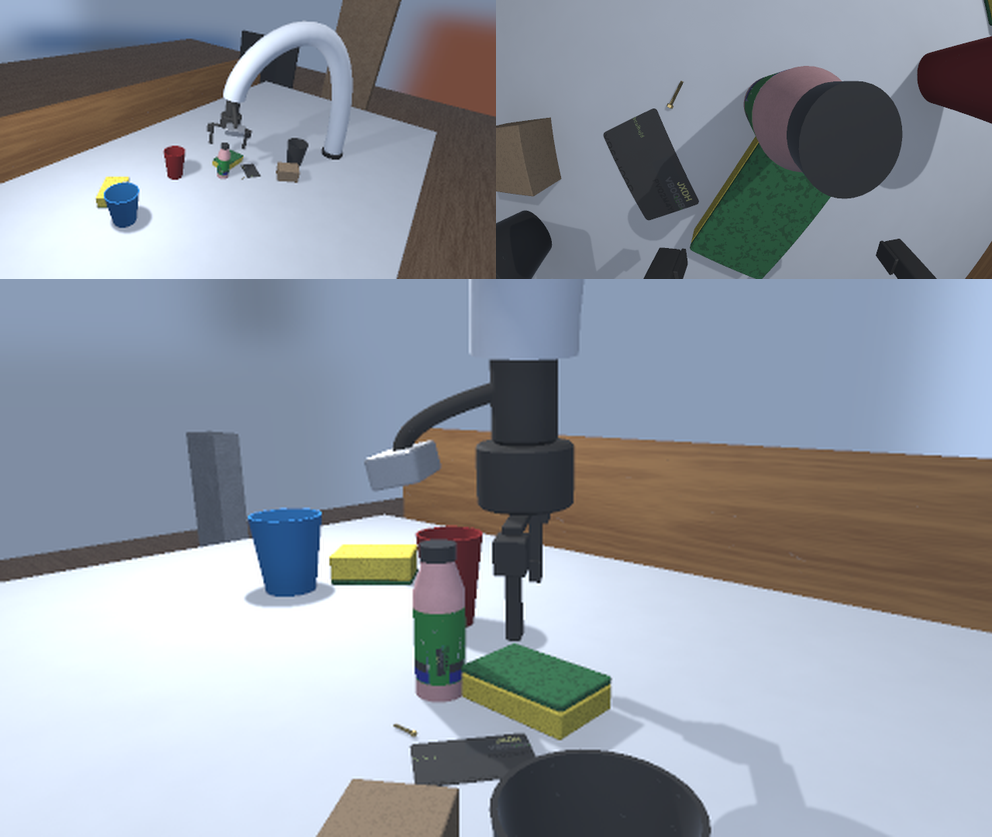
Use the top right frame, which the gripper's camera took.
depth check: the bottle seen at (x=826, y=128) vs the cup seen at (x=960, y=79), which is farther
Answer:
the cup
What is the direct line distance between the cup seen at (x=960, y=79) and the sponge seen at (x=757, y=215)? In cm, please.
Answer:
18.4 centimetres
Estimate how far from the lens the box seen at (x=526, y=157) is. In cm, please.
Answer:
13.8 centimetres
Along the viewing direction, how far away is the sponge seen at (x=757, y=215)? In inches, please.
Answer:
6.6 inches
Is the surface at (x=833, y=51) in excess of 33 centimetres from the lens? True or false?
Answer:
false
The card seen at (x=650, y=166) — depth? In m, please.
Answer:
0.187 metres
